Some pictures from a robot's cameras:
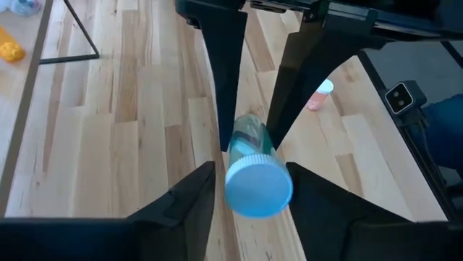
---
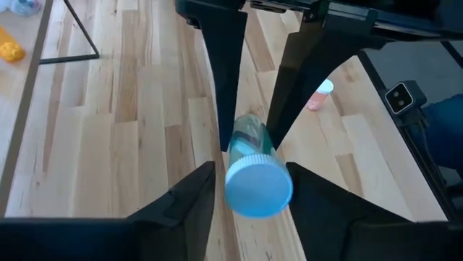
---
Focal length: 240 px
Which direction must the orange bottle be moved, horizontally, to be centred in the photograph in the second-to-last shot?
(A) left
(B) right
B
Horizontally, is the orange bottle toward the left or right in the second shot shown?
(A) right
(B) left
B
